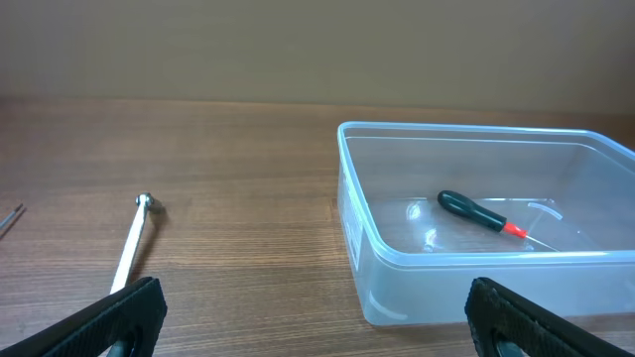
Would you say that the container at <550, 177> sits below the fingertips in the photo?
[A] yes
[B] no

[B]

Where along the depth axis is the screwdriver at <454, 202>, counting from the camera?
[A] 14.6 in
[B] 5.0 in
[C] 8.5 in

[A]

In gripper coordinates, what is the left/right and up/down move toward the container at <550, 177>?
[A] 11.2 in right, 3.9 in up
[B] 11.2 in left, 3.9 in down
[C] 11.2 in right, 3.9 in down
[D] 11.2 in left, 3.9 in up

[C]

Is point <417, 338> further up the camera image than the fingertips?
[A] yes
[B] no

[B]

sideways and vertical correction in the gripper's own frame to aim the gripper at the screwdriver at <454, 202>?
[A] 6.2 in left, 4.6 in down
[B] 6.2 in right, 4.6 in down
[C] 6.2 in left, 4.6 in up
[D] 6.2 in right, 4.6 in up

[B]

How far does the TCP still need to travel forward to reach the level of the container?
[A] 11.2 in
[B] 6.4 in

[A]

